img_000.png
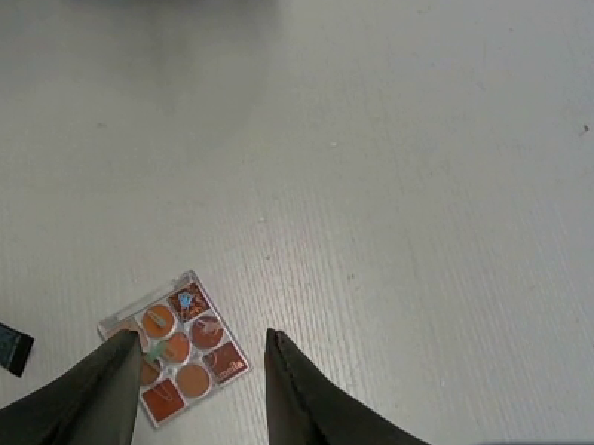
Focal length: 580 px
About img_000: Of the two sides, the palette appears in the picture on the left.
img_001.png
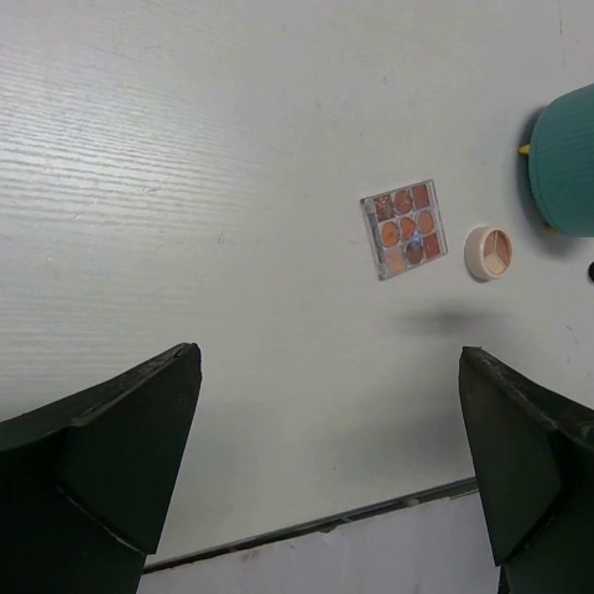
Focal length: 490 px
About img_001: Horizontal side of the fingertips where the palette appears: right
